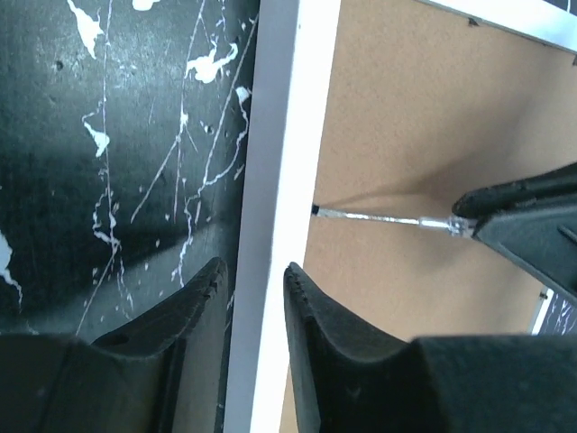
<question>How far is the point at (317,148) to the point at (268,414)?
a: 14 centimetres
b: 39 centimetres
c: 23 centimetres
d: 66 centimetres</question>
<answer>a</answer>
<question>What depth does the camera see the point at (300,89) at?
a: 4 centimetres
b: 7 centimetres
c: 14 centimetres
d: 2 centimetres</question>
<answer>c</answer>
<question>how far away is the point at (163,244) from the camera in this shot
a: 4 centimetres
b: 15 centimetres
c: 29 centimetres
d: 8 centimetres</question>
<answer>b</answer>
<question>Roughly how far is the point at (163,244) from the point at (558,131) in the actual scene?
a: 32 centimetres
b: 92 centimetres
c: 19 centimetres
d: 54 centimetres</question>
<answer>a</answer>
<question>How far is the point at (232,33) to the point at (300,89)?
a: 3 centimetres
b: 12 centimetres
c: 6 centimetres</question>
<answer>a</answer>
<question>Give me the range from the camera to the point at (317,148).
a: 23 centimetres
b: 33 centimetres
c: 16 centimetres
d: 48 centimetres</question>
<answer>c</answer>
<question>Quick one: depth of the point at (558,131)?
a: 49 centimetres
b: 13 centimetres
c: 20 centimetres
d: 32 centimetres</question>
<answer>d</answer>
